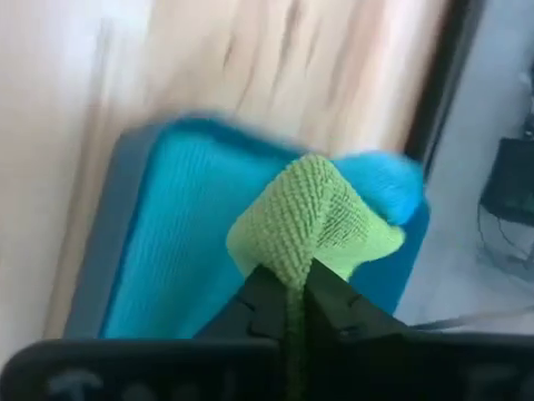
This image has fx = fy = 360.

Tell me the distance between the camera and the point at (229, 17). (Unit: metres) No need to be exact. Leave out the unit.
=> 0.19
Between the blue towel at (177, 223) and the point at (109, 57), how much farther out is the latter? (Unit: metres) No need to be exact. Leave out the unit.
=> 0.03
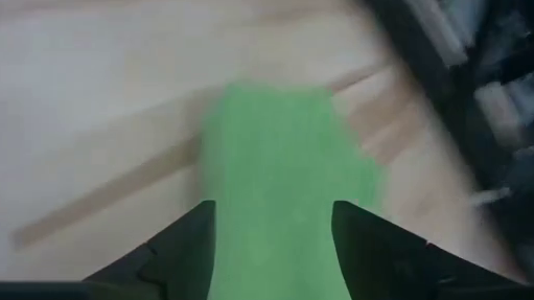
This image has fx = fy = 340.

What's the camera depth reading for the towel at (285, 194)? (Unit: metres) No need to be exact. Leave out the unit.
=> 0.25
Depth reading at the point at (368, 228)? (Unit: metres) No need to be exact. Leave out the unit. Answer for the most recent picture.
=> 0.08
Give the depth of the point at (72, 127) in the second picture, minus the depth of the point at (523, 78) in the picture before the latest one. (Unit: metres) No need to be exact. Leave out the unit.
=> -2.17
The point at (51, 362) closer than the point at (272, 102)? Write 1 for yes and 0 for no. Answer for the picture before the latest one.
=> 1
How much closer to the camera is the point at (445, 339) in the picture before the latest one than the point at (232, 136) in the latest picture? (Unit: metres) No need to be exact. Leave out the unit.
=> 0.21
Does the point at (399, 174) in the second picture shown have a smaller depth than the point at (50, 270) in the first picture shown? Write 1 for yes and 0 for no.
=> 0
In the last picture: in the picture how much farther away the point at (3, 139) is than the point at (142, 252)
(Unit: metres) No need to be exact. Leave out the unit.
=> 0.10
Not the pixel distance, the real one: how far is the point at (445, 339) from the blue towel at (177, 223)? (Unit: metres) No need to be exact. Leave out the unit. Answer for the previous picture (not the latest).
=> 0.11
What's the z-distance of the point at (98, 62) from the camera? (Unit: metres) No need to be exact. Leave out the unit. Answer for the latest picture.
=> 0.22
